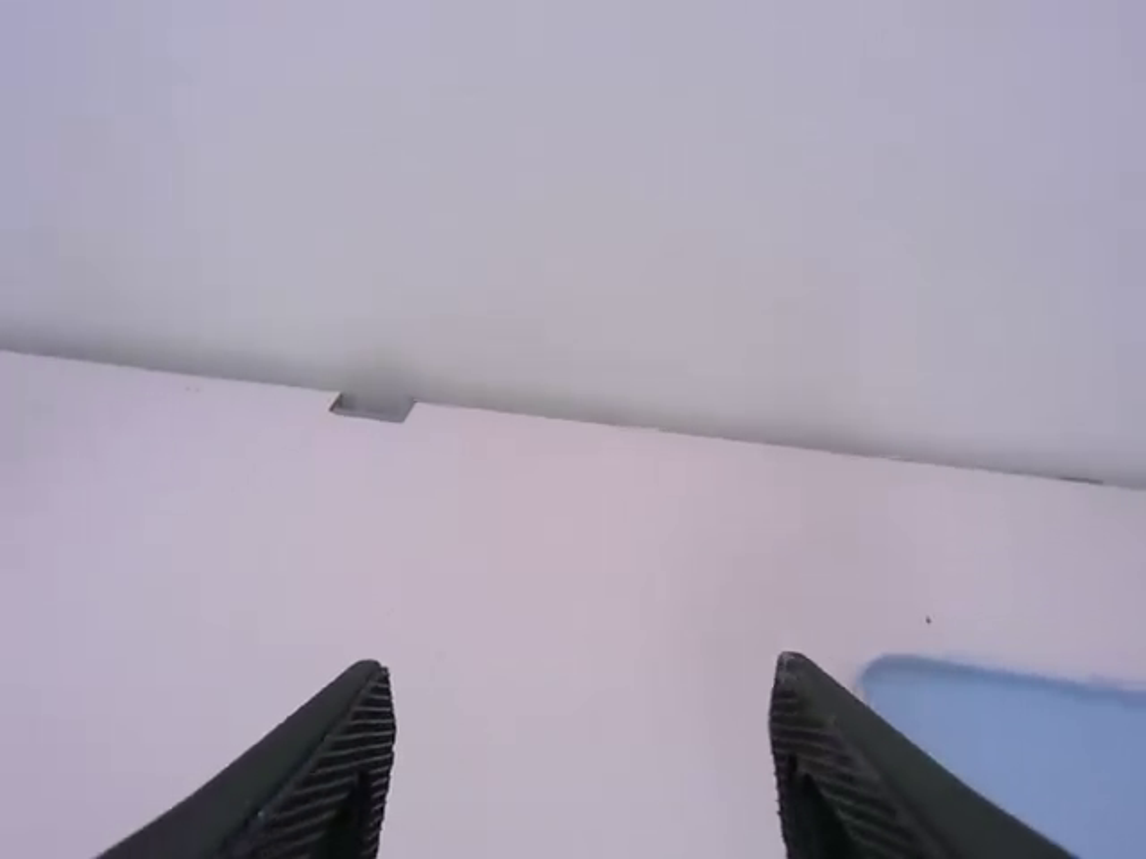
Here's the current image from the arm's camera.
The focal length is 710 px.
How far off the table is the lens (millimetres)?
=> Roughly 334 millimeters.
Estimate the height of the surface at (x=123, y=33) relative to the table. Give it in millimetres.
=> Roughly 256 millimeters.
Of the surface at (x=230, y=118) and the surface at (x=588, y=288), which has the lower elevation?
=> The surface at (x=588, y=288).
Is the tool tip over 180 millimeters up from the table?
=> Yes.
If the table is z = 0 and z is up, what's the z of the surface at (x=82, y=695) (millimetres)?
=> Roughly 0 millimeters.
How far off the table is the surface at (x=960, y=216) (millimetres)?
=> Roughly 186 millimeters.
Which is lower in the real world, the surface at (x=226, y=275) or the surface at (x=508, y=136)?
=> The surface at (x=226, y=275).
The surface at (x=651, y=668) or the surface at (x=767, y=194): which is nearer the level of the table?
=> The surface at (x=651, y=668).
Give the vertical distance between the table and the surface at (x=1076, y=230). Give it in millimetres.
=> Roughly 184 millimeters.
